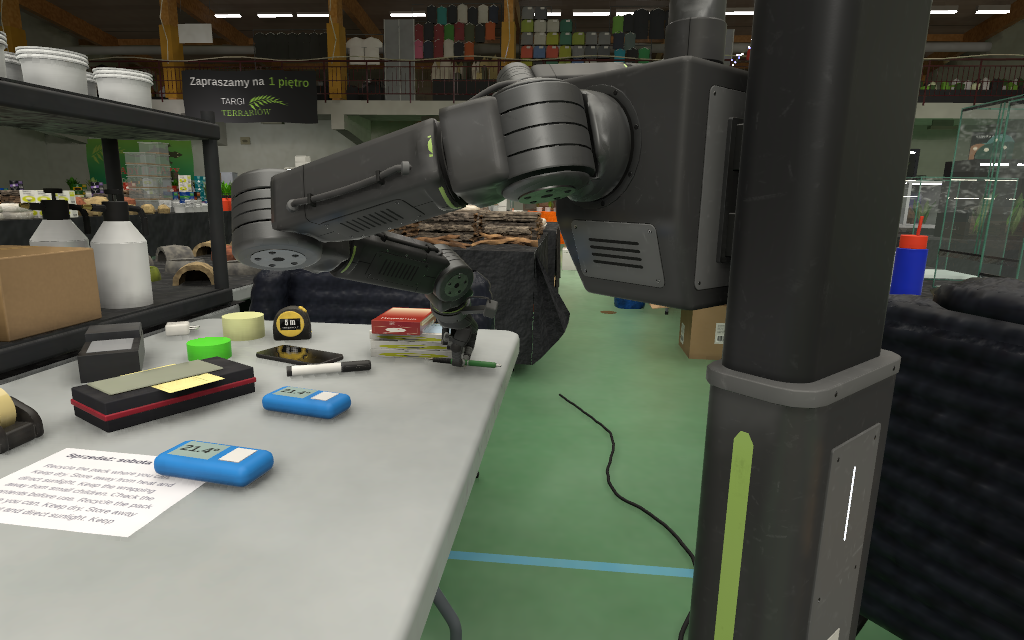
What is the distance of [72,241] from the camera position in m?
1.276

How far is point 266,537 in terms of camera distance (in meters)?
0.522

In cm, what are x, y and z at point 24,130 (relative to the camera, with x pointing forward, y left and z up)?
(2158.6, 1773.7, 689.5)

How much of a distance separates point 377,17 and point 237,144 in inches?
269.54

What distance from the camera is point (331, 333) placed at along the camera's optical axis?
1.279m

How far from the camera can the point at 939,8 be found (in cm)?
1864.3

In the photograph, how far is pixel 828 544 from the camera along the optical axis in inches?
22.30

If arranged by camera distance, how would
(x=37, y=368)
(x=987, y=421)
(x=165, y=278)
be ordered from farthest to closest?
(x=165, y=278)
(x=37, y=368)
(x=987, y=421)

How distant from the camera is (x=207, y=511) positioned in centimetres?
56.2

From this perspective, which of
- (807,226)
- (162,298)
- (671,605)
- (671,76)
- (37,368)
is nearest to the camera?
(807,226)

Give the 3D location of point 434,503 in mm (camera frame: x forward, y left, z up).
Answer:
(585, 76, -181)

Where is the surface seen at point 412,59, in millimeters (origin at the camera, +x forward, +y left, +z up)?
(18714, 3138, 8217)

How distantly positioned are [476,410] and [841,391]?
46.9cm

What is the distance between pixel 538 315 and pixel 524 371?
488 mm

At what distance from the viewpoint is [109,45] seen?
2318.5 cm

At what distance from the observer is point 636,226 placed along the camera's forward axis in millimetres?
584

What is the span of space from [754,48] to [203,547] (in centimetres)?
63.6

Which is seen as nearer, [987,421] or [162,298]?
[987,421]

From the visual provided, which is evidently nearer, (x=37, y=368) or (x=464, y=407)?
(x=464, y=407)

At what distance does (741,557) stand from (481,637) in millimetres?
1060

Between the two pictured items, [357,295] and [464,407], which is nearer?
[464,407]

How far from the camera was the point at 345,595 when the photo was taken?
44.9 centimetres

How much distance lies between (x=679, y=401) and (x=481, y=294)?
1.899m
